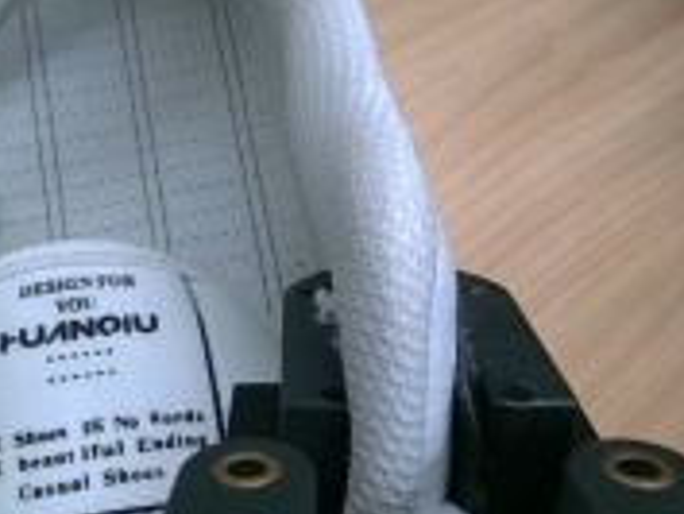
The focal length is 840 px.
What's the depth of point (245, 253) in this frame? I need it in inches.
About 6 inches.
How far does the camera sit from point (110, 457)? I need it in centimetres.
About 10 centimetres.
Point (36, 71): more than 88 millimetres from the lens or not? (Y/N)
Y.
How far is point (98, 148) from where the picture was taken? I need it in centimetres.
About 15 centimetres.
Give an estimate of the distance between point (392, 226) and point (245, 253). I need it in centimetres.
About 6 centimetres.
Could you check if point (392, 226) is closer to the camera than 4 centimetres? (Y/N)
N.
